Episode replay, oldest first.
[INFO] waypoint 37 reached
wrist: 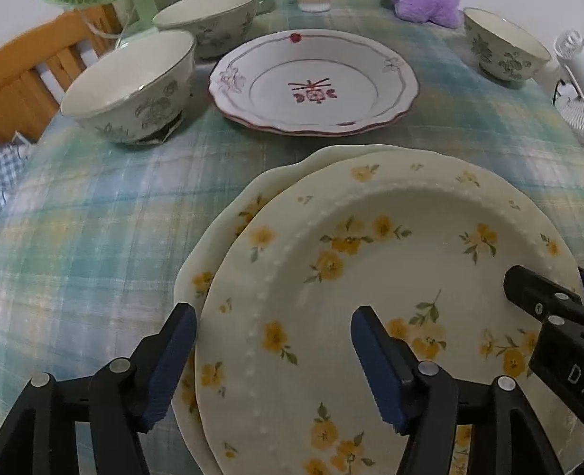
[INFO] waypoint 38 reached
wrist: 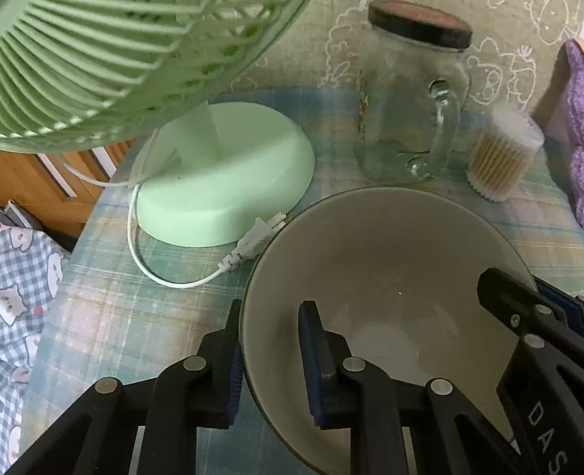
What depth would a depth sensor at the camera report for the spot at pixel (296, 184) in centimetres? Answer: roughly 22.4 cm
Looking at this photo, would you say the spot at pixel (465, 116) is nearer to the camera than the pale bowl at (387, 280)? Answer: no
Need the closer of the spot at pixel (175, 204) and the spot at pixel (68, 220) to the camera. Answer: the spot at pixel (175, 204)
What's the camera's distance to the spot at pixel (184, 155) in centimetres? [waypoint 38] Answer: roughly 21.3 cm
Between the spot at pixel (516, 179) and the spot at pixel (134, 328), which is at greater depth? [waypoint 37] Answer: the spot at pixel (516, 179)
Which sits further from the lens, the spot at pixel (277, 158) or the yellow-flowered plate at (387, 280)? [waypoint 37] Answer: the spot at pixel (277, 158)
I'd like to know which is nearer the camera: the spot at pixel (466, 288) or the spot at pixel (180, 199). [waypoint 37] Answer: the spot at pixel (466, 288)
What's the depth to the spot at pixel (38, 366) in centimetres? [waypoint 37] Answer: roughly 13.8 cm
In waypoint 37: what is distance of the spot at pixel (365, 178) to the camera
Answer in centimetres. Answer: roughly 14.2 cm
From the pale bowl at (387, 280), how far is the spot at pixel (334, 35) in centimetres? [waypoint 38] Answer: roughly 24.2 cm
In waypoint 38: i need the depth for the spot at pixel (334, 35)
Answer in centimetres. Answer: roughly 24.0 cm
